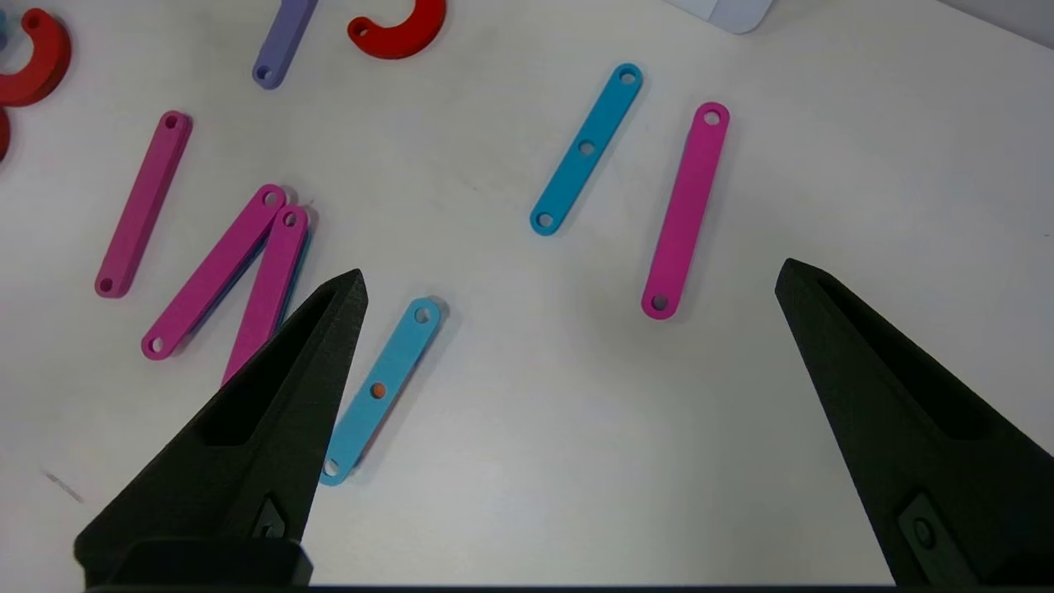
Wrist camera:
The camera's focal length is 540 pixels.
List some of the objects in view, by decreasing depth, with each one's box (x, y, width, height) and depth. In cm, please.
red curved plastic piece: [0, 8, 72, 98], 36.3 cm
blue plastic strip: [252, 0, 65, 90], 35.1 cm
red curved plastic piece: [347, 0, 99, 59], 34.3 cm
pink plastic strip: [95, 111, 97, 187], 33.9 cm
pink plastic strip: [141, 184, 146, 176], 32.8 cm
pink plastic strip: [222, 205, 87, 179], 32.3 cm
blue plastic strip: [530, 63, 113, 173], 32.3 cm
blue plastic strip: [319, 298, 122, 188], 31.1 cm
pink plastic strip: [641, 102, 89, 218], 30.6 cm

